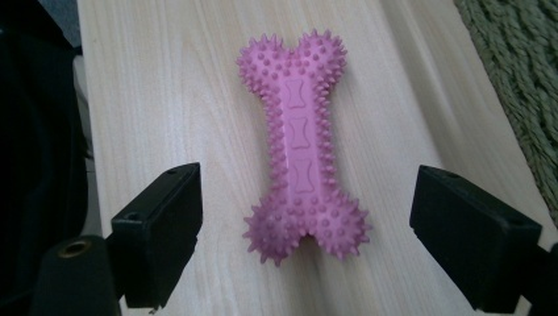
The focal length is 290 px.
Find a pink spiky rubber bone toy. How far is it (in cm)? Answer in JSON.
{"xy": [291, 75], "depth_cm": 14.9}
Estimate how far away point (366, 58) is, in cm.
17.5
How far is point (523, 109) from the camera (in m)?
0.148
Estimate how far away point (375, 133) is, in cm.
16.4
